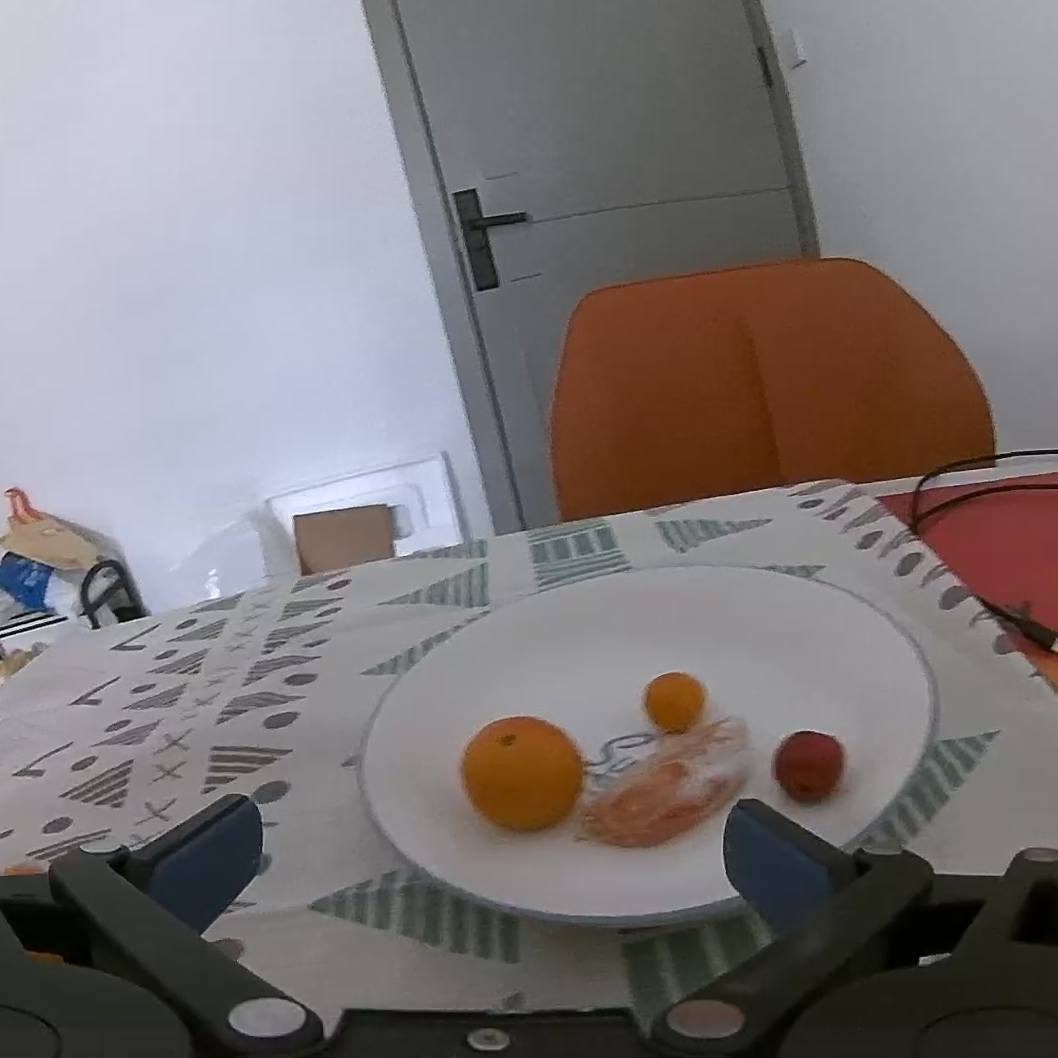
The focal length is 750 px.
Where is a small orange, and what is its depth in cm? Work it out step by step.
Location: (675, 702)
Opposite edges: (643, 703), (706, 703)
Size in the image = 706 - 643 = 63 px
Physical size ≈ 2.5 cm
Depth = focal length * physical size / size in the image = 750 * 2.5 / 63 = 29.8 cm
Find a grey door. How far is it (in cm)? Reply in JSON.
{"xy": [618, 165], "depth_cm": 140.3}
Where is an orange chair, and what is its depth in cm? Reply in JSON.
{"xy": [767, 385], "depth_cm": 73.0}
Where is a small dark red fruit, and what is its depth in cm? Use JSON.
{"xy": [808, 764], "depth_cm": 22.5}
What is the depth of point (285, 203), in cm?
147.5
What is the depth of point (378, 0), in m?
1.227
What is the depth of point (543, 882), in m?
0.228
